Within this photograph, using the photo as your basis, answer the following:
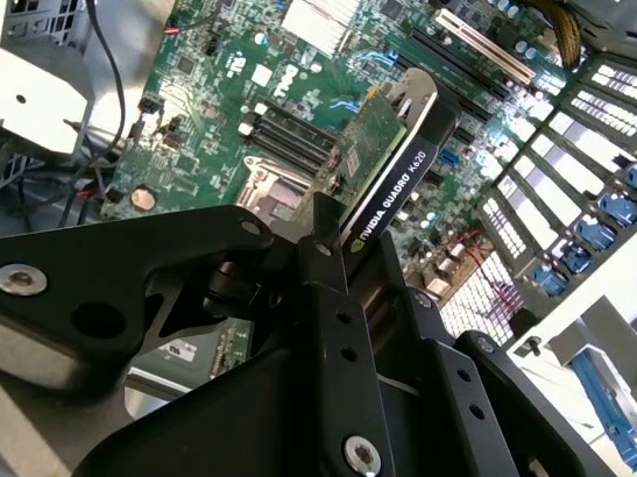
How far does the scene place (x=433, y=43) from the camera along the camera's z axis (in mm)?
336

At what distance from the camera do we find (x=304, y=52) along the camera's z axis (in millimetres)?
345

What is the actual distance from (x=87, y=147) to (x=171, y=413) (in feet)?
1.28

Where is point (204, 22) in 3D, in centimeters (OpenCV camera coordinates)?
(-8.2, -15.5, 33.4)

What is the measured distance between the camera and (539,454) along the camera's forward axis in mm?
87

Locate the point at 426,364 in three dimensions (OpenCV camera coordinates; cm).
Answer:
(2.2, 2.6, 9.3)

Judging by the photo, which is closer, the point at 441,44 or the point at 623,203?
the point at 623,203

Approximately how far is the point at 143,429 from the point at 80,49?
1.247 feet

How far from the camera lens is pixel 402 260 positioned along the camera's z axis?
1.417 feet

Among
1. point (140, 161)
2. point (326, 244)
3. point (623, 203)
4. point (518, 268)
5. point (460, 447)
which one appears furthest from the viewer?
point (140, 161)

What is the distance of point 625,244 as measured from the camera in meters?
0.25

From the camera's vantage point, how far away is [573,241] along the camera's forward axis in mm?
292

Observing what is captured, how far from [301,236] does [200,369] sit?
0.26 metres

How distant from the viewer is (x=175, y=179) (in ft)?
1.31

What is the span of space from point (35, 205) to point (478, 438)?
419 millimetres

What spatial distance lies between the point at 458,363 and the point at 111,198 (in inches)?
15.09

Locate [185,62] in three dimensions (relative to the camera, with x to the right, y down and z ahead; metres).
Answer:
(-0.100, -0.133, 0.351)

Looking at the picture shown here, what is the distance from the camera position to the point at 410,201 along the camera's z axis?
15.36 inches

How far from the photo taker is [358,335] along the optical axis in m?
0.09

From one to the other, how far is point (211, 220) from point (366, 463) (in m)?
0.06

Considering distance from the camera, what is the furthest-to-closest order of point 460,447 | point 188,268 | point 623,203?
point 623,203, point 188,268, point 460,447

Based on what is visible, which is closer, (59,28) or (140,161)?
(59,28)

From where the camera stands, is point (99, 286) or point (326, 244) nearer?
point (99, 286)
